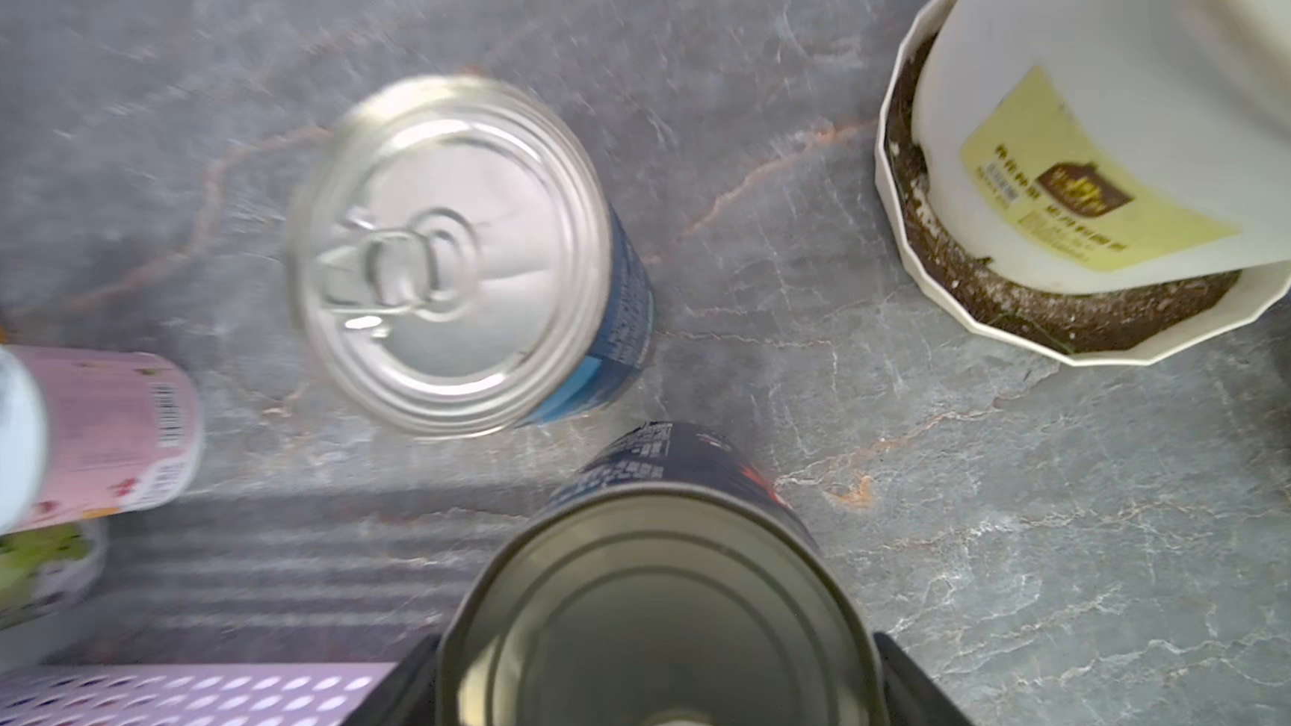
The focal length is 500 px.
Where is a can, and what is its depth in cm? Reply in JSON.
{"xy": [473, 302], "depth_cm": 12.5}
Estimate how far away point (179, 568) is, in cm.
25.1
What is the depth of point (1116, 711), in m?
0.21
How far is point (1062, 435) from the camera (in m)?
0.21
